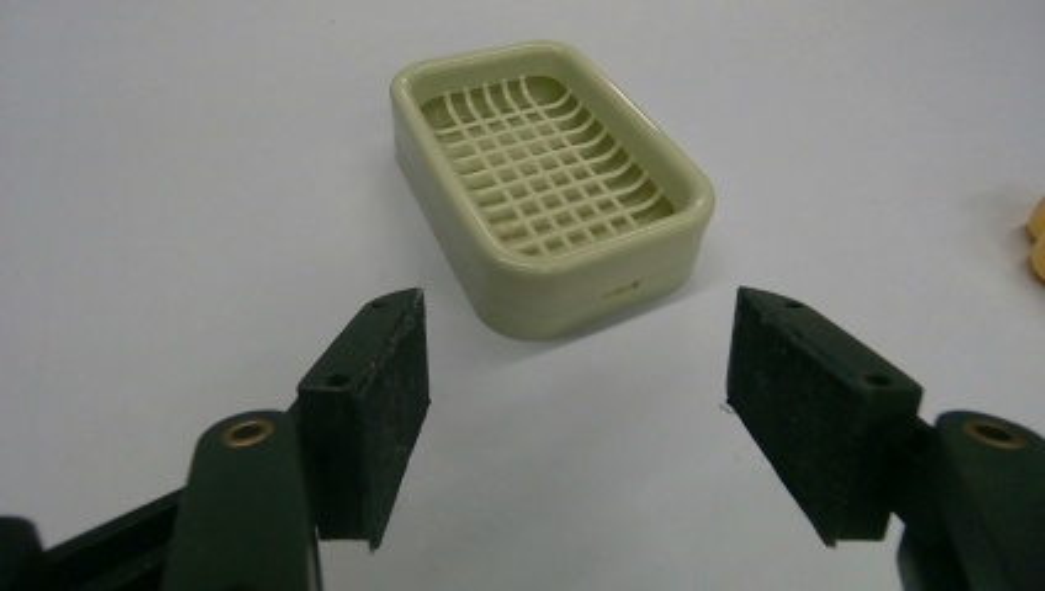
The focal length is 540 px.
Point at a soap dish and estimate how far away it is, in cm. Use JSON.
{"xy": [550, 185], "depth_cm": 19.7}
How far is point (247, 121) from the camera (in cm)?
23.7
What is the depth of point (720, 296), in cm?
19.0
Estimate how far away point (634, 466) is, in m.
0.151
